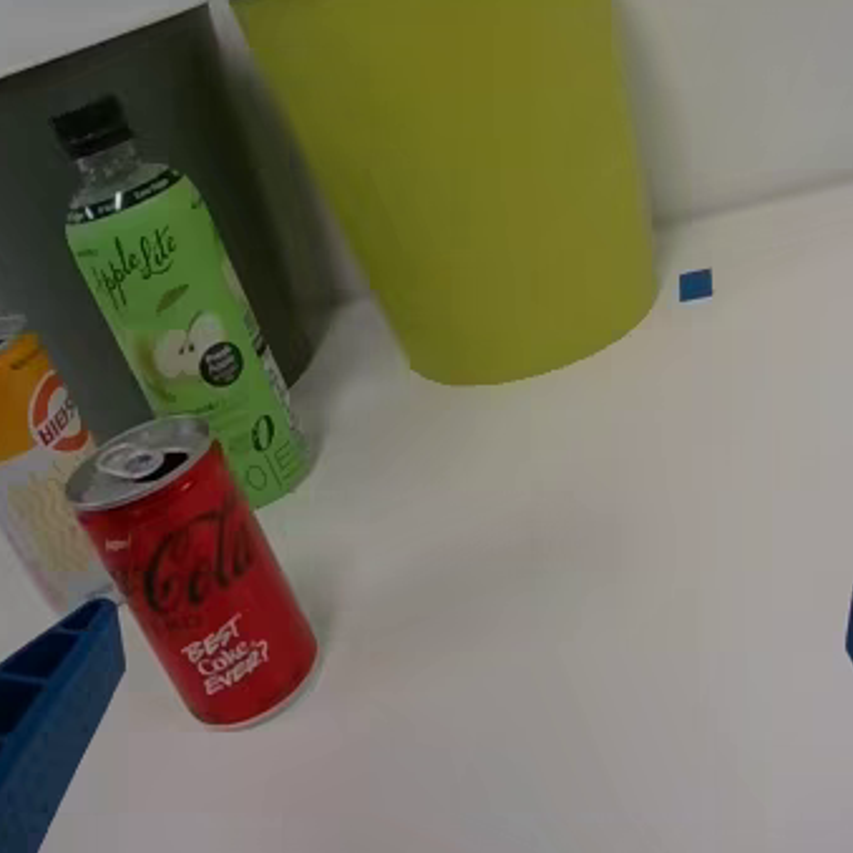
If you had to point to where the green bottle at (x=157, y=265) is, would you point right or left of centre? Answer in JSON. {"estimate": "left"}
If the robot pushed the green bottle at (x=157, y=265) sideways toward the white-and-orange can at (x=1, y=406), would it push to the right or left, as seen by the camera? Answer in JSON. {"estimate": "left"}
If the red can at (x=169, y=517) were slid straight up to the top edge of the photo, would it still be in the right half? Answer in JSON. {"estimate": "no"}
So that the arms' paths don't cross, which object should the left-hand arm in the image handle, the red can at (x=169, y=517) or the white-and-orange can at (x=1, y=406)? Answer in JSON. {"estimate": "the white-and-orange can"}
